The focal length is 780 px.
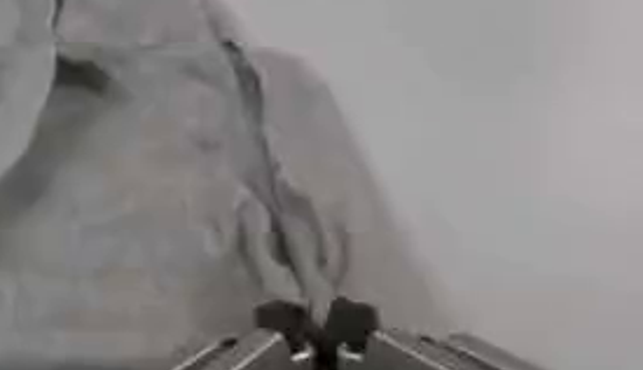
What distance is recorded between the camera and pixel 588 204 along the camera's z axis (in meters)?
0.34

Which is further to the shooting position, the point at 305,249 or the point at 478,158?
the point at 478,158

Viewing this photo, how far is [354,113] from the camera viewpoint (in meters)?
0.36

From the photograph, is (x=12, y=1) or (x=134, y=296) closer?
(x=134, y=296)

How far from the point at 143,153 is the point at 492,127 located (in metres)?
0.17

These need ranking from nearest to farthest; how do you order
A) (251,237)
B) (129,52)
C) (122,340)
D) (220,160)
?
(122,340), (251,237), (220,160), (129,52)

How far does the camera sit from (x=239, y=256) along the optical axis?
0.25 m

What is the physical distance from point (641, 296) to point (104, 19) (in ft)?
0.85

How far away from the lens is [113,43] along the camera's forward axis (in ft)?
1.12

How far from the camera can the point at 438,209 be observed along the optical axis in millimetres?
316

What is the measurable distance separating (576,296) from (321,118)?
0.397 ft

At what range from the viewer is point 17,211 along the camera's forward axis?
260 millimetres

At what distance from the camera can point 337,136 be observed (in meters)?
0.32

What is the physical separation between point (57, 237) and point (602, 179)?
0.24 m

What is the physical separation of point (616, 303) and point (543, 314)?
32mm

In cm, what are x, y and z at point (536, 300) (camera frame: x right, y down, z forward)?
(7.8, 4.2, 28.4)

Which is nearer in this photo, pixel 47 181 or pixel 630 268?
pixel 47 181

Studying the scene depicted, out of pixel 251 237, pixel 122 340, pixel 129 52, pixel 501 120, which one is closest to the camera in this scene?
pixel 122 340

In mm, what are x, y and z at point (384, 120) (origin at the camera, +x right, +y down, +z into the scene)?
(29, -30, 360)

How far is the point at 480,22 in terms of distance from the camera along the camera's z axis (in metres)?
0.46

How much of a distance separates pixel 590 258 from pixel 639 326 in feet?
0.11

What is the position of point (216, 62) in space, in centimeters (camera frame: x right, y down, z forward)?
(-4.6, -5.4, 33.8)

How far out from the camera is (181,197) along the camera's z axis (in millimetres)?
269
